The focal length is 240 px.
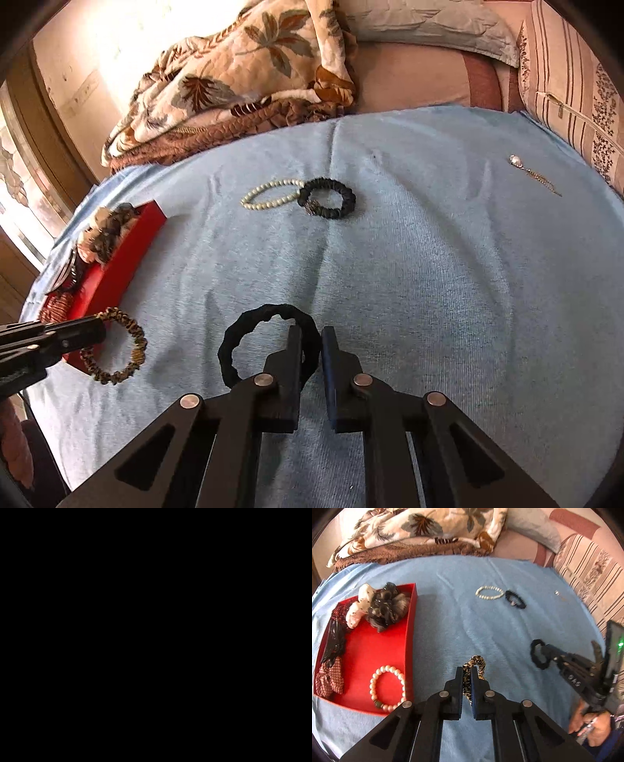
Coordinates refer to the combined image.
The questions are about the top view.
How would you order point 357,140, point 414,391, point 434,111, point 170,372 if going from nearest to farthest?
point 414,391, point 170,372, point 357,140, point 434,111

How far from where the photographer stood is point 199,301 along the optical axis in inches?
7.13

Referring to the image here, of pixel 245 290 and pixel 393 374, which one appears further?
pixel 245 290

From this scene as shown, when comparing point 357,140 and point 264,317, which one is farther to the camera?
point 357,140

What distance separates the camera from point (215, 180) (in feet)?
1.029

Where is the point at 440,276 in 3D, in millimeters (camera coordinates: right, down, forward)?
(87, 4, 139)

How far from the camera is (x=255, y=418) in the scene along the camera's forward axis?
0.207ft

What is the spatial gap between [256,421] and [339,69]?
46.6 cm

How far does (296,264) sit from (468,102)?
19.82 inches

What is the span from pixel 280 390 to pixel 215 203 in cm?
25.6

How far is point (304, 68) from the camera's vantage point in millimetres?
329

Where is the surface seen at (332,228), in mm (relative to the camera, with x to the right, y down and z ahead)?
(20, -33, 193)

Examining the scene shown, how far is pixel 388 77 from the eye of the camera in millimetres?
332

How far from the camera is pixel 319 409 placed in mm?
111

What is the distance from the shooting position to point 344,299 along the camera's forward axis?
0.494 feet

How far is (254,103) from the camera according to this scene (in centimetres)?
37.7

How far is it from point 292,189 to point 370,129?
0.559 feet
